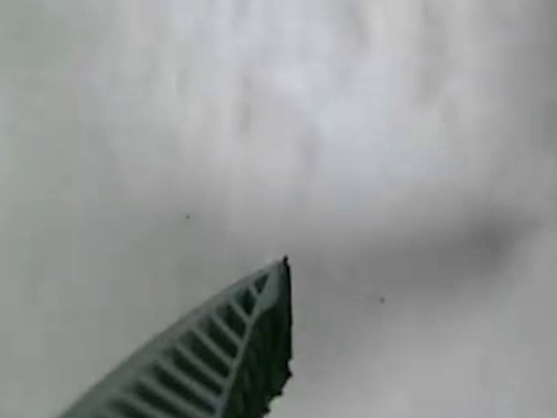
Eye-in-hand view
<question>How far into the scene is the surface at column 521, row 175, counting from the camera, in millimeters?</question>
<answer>140 mm.</answer>
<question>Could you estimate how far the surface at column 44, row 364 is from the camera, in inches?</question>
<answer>6.4 in.</answer>
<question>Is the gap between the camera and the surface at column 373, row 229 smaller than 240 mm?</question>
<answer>Yes.</answer>
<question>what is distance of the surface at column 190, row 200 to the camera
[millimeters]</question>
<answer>155 mm.</answer>
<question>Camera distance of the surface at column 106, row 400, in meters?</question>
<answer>0.094 m.</answer>
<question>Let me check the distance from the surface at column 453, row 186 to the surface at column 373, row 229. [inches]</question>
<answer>0.7 in.</answer>
